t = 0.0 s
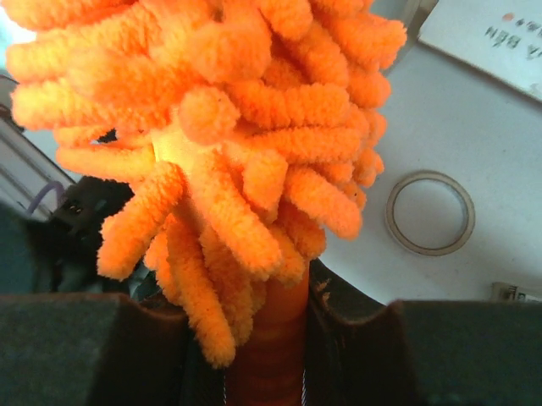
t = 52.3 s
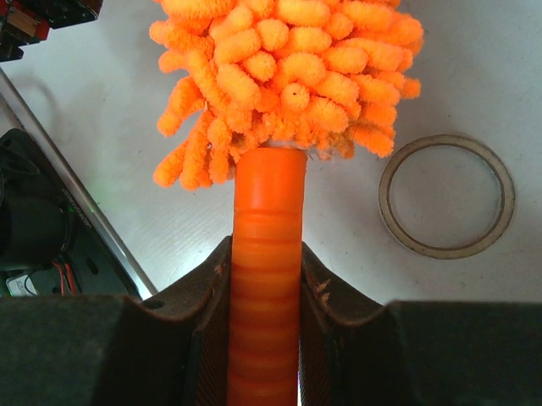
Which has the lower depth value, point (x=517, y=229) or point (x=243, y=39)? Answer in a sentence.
Out of point (x=517, y=229) and point (x=243, y=39), closest to the camera is point (x=243, y=39).
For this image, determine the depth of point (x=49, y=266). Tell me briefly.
The z-distance from the camera to point (x=49, y=266) is 28.8 cm.
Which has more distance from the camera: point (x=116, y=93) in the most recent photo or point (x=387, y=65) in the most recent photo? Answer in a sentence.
Comparing how far point (x=387, y=65) in the most recent photo and point (x=116, y=93) in the most recent photo are from the camera, the farther is point (x=116, y=93) in the most recent photo.
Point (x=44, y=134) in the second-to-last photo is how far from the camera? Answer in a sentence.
The camera is separated from point (x=44, y=134) in the second-to-last photo by 42.0 cm.
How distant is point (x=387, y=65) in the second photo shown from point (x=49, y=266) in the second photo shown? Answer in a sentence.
A string stretched from point (x=49, y=266) in the second photo shown to point (x=387, y=65) in the second photo shown would measure 30.7 cm.
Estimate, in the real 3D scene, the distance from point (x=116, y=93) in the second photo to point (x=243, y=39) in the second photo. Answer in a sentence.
As the crow flies, point (x=116, y=93) in the second photo to point (x=243, y=39) in the second photo is 25.4 cm.
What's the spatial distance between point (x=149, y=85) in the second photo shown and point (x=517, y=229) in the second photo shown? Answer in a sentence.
The estimated distance from point (x=517, y=229) in the second photo shown to point (x=149, y=85) in the second photo shown is 31.9 cm.
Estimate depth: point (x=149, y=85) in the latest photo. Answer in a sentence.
Seen from the camera, point (x=149, y=85) in the latest photo lies at a depth of 29.9 cm.
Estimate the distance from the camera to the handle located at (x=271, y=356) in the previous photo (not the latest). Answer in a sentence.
The distance between the lens and the handle located at (x=271, y=356) in the previous photo (not the latest) is 9.8 cm.
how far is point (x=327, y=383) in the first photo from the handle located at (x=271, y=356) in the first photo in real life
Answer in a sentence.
The actual distance between the handle located at (x=271, y=356) in the first photo and point (x=327, y=383) in the first photo is close to 3.2 cm.
